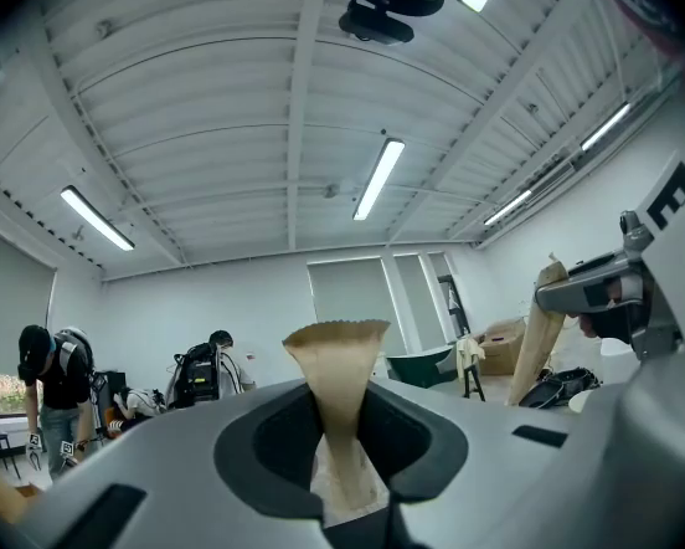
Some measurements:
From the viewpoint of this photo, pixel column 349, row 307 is 309 cm away.
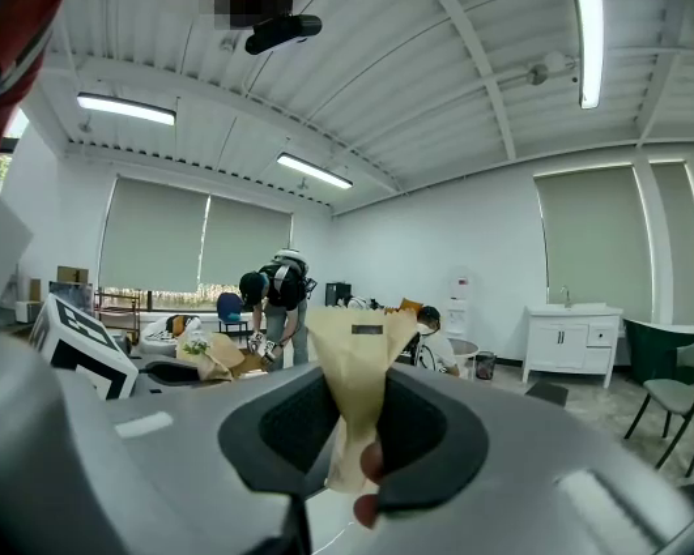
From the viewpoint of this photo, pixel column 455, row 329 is 224 cm away.
